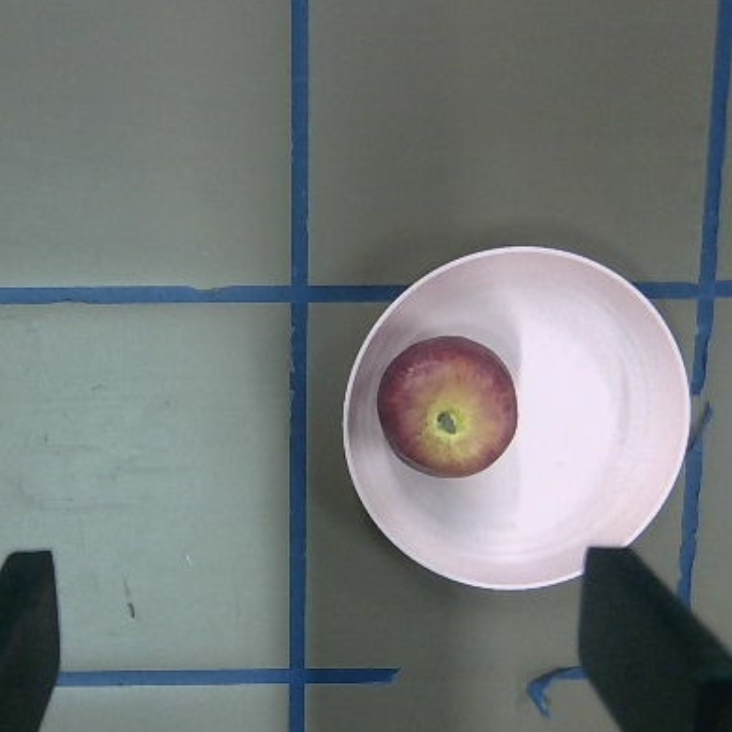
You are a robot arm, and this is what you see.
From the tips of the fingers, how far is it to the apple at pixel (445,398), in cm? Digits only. 29.8
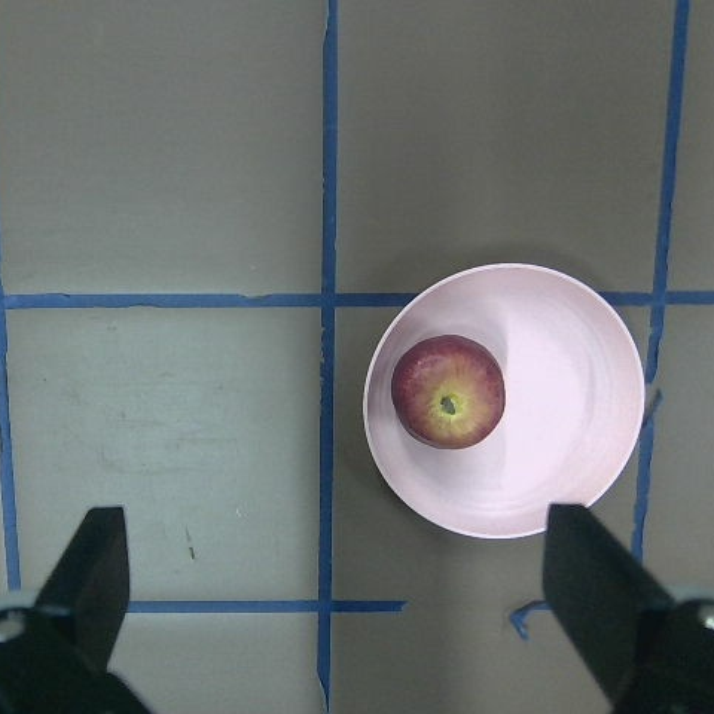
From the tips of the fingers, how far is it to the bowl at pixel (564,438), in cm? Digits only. 40.2
